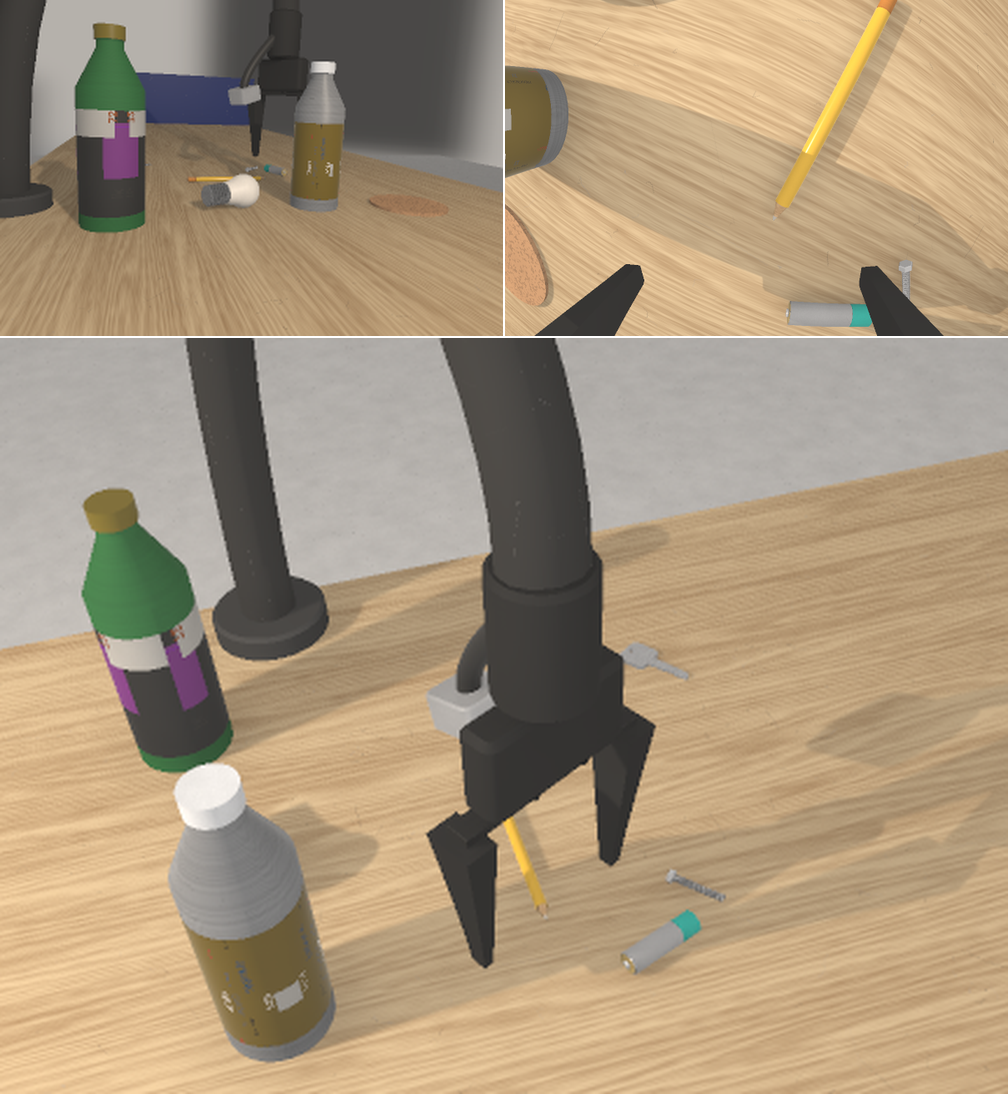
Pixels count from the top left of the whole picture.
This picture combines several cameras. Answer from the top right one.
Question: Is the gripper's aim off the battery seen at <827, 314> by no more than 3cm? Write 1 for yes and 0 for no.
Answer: 0

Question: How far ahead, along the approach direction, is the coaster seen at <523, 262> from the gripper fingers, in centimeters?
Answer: 3.1cm.

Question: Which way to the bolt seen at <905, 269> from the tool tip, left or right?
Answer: Right.

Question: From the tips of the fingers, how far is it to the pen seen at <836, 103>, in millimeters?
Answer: 84mm.

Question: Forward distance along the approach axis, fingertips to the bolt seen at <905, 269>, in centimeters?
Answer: 2.7cm.

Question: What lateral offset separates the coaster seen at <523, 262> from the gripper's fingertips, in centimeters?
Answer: 19.2cm to the left.

